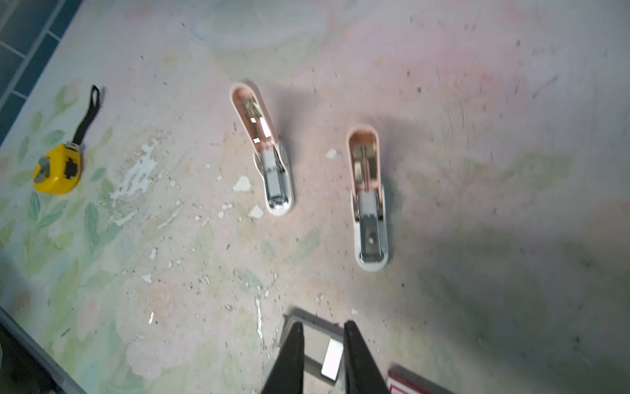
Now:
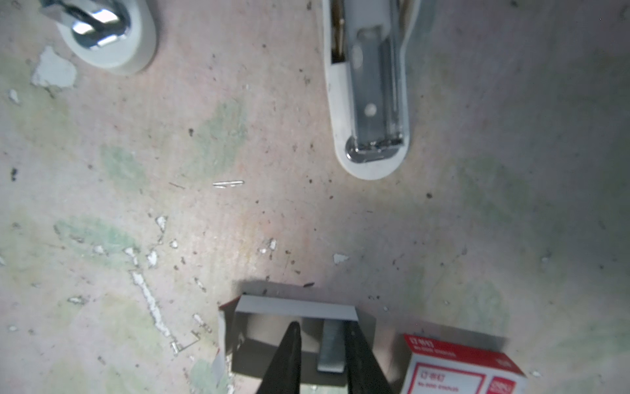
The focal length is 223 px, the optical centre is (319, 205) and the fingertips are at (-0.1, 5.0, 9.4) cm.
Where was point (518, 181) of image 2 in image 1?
[453, 286]
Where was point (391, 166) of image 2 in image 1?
[380, 266]
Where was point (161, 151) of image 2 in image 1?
[283, 246]
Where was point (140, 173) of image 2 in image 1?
[273, 253]
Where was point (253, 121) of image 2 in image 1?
[322, 239]
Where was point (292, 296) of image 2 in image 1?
[327, 329]
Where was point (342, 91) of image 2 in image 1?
[358, 231]
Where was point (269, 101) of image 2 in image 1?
[331, 232]
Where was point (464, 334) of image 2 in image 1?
[430, 384]
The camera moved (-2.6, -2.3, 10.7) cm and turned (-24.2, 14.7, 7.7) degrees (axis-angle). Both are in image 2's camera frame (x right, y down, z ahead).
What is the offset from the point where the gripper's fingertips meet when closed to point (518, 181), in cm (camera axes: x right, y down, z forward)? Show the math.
Match in image 1: (453, 286)
Lens distortion: small
With the camera's turn undone = (453, 286) rotated by (24.2, -14.7, -7.7) degrees = (382, 173)
Parallax in x = 382 - 518 = -136 px
Pixels from centre = 382 - 319 = 63 px
Depth = (focal length * move right - pixels from centre * move ahead) / parallax = (223 * (-2.6) - 63 * 10.7) / (-136) = (-579.8 - 674.1) / (-136) = -1253.9 / (-136) = 9.2 cm
Right of the camera = (x - centre x) * depth / focal length = (518 - 319) * 9.2 / 223 = 8.2 cm
Down from the camera = (y - centre y) * depth / focal length = (181 - 205) * 9.2 / 223 = -1.0 cm
Offset = (right, down, depth) - fingertips = (8.2, -1.0, 9.2) - (-0.1, 5.0, 9.4) = (8.3, -6.0, -0.2) cm
If I closed now, would that point be between the fingertips? no
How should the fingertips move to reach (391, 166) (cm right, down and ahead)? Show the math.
Match in image 1: (380, 266)
Lens distortion: small
With the camera's turn undone = (380, 266) rotated by (24.2, -14.7, -7.7) degrees = (321, 165)
Parallax in x = 321 - 391 = -70 px
Pixels from centre = 321 - 319 = 2 px
Depth = (focal length * move right - pixels from centre * move ahead) / parallax = (223 * (-2.6) - 2 * 10.7) / (-70) = (-579.8 - 21.4) / (-70) = -601.2 / (-70) = 8.6 cm
Right of the camera = (x - centre x) * depth / focal length = (391 - 319) * 8.6 / 223 = 2.8 cm
Down from the camera = (y - centre y) * depth / focal length = (166 - 205) * 8.6 / 223 = -1.5 cm
Offset = (right, down, depth) - fingertips = (2.8, -1.5, 8.6) - (-0.1, 5.0, 9.4) = (2.9, -6.5, -0.8) cm
If I closed now, would that point be between the fingertips? no
